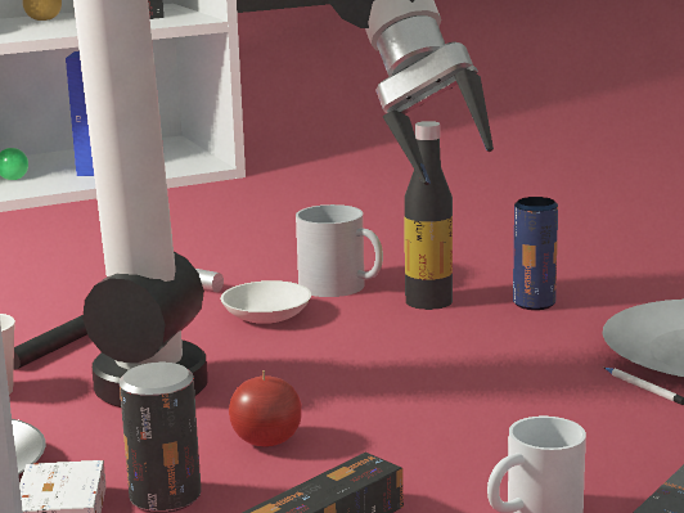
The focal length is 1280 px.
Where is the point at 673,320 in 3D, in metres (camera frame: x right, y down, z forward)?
(0.391, 0.076, 1.532)

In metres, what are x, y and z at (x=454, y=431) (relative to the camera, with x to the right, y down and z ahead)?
(0.112, 0.175, 1.287)

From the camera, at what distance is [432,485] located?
118.3 centimetres

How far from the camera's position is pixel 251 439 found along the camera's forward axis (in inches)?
48.86

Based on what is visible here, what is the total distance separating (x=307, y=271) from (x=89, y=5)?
537 millimetres

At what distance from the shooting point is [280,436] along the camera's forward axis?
4.070ft

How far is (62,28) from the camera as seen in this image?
84.89 inches

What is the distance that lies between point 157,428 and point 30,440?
0.202 m

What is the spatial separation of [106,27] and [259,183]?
981 mm

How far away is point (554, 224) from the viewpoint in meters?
1.573

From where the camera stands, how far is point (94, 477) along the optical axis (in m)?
1.150

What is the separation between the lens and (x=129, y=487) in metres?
1.154

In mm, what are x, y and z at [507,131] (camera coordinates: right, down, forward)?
(325, -246, 2539)

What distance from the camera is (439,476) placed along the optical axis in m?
1.199

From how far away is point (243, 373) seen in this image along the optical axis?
4.716ft
